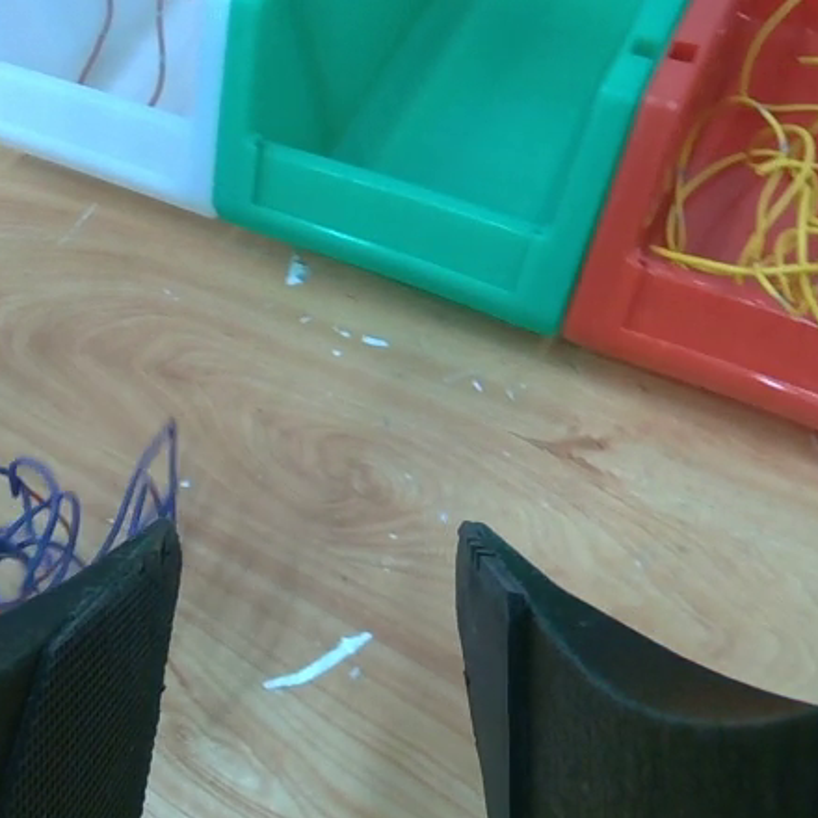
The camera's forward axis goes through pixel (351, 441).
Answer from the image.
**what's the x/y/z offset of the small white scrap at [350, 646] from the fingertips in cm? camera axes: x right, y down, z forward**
0.6, 4.0, 8.3

